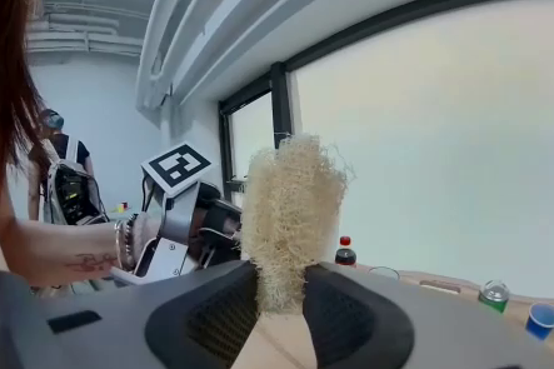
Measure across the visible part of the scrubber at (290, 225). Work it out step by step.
Physical span ≈ 5.5 cm
Edges: (242, 214), (333, 235)
Span in the image = sqrt((333 - 242)^2 + (235 - 214)^2) = 93 px
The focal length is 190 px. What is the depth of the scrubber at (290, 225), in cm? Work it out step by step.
Distance = focal length * physical span / span in the image = 190 * 5.5 / 93 = 11.2 cm
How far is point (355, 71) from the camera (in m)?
0.910
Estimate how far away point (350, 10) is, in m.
0.703
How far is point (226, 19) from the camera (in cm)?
94.6
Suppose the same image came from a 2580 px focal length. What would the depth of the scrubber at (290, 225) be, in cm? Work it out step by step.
Distance = focal length * physical span / span in the image = 2580 * 5.5 / 93 = 152.6 cm
